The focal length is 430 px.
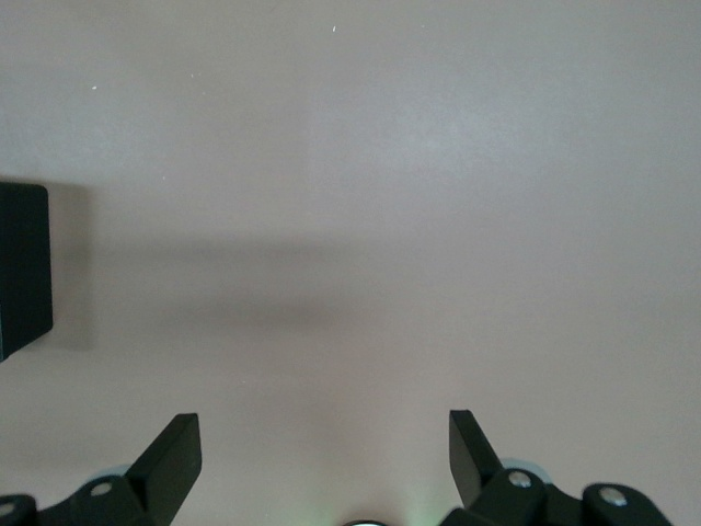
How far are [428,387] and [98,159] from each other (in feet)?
1.90

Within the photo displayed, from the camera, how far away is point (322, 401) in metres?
0.65

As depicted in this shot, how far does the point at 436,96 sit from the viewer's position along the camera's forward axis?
0.55 meters

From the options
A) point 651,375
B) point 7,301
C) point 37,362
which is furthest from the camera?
point 37,362

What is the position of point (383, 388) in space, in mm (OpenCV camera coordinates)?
(46, 187, 639)

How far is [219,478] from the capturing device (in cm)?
68.6

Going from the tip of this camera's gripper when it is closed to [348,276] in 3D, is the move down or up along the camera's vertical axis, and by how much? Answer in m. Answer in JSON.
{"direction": "up", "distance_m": 0.043}

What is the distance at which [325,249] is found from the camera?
600 mm

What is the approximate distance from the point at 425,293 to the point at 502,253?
0.12m

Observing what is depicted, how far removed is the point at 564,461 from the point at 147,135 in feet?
2.56

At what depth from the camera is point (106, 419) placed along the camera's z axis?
674 mm

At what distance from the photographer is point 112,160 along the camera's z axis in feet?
1.94

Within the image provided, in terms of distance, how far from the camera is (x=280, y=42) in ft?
1.80

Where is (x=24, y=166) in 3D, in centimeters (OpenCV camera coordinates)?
(-46.8, -14.1, 59.8)

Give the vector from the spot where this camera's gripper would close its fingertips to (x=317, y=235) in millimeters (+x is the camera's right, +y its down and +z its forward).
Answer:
(-40, -101, 433)

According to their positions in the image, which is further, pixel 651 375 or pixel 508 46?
pixel 651 375

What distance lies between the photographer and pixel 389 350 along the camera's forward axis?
2.054ft

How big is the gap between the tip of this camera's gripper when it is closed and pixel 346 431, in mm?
532

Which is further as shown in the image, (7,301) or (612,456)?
(612,456)

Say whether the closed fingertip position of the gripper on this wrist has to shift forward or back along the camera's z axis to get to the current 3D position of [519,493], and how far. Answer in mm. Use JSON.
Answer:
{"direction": "back", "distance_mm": 65}

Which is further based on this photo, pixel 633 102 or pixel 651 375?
pixel 651 375

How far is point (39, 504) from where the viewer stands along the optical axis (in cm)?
71.3

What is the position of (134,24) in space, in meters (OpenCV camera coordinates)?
(-0.289, -0.316, 0.553)

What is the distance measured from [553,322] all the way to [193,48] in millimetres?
622

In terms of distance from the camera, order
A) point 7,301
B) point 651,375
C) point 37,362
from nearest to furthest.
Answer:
point 7,301, point 651,375, point 37,362

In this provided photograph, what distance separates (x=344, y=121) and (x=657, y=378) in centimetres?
58.2

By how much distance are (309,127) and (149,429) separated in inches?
20.93
